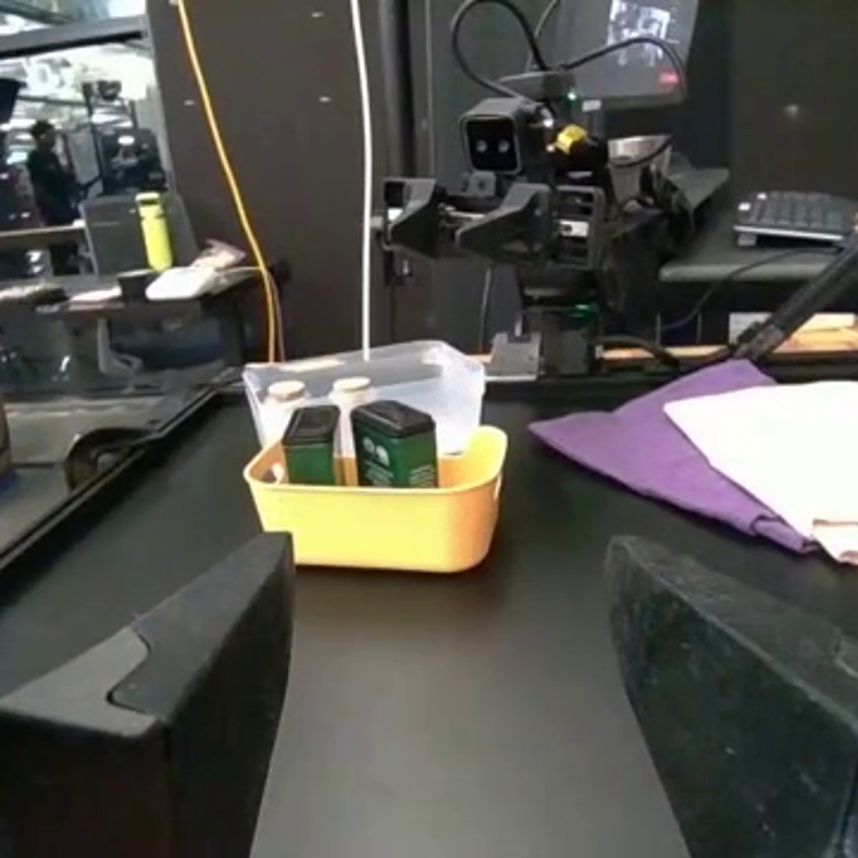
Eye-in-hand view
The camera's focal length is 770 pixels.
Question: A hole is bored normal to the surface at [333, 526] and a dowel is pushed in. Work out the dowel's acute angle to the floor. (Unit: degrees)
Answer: 2°.

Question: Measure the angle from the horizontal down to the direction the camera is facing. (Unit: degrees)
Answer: 21°.

